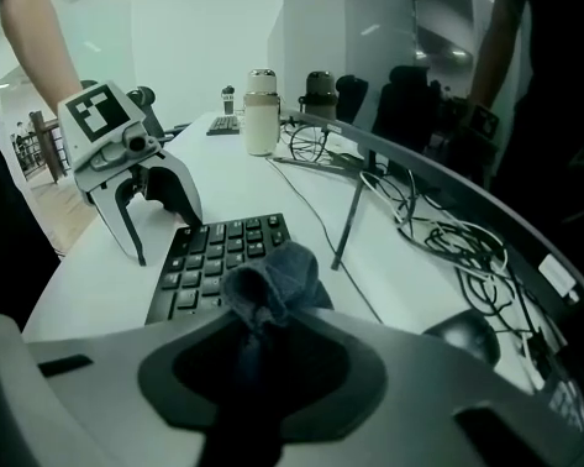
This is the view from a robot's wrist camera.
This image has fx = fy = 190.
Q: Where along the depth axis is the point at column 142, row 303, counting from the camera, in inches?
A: Estimated at 5.3 in.
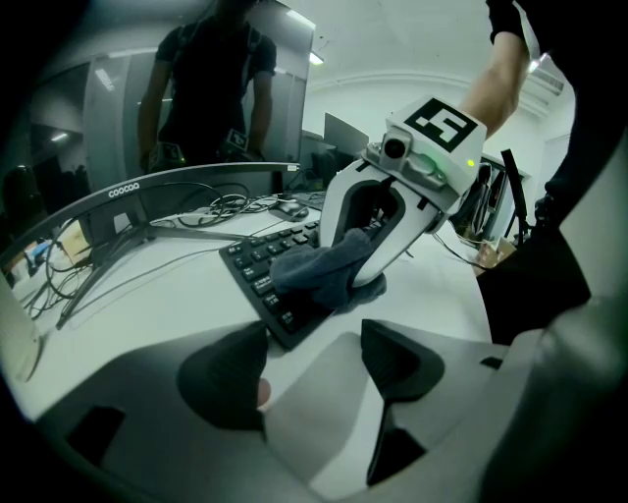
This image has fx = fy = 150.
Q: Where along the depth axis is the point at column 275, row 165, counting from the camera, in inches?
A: Estimated at 10.3 in.
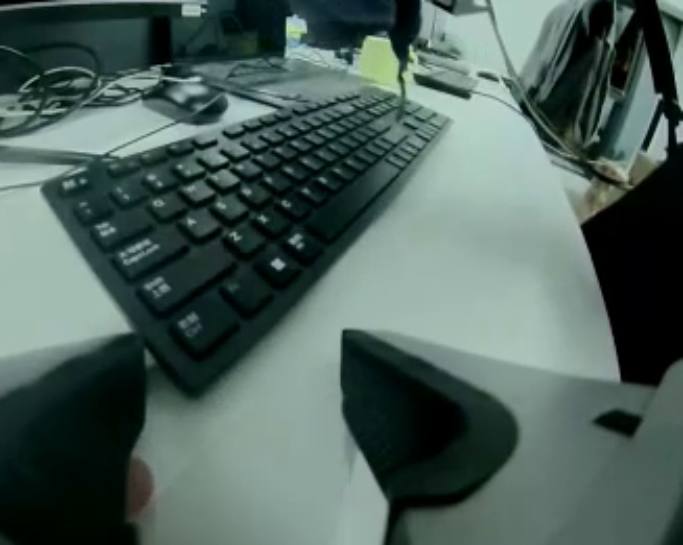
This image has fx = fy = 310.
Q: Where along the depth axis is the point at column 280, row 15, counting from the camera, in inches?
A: Estimated at 21.2 in.
